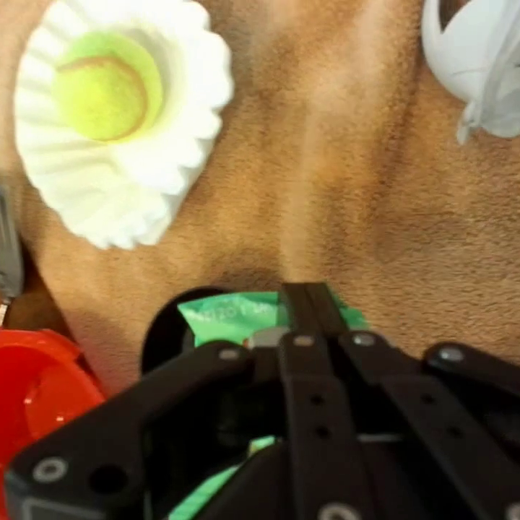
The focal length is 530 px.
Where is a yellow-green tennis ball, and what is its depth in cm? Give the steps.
Position in the image: (108, 96)
Endpoints: (56, 72), (162, 102)
Size in the image = sqrt((162 - 56)^2 + (102 - 72)^2) = 110 px
Physical size: about 6.3 cm
Depth = focal length * physical size / size in the image = 530 * 6.3 / 110 = 30.4 cm
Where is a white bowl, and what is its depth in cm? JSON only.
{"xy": [115, 185], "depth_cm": 34.7}
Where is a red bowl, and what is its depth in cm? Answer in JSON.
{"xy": [22, 385], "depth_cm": 40.0}
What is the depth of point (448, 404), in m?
0.095
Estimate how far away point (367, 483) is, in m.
0.075
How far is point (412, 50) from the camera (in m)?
0.279
